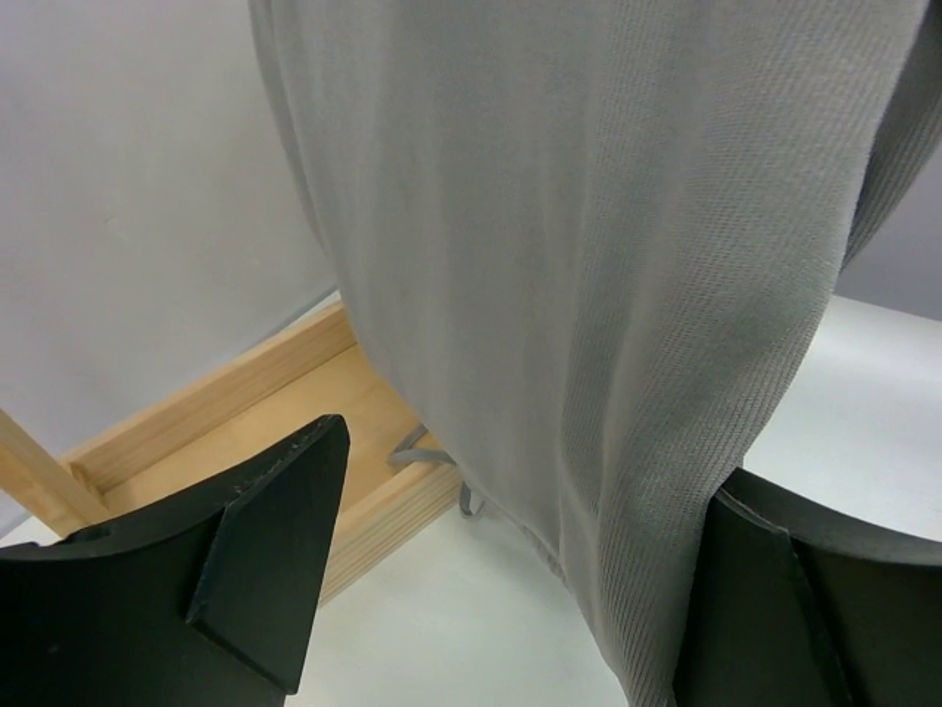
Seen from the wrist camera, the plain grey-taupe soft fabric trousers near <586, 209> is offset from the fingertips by 0.7 in to the right.
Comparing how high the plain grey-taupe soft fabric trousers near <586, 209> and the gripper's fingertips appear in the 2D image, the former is higher.
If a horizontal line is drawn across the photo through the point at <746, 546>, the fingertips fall above it.
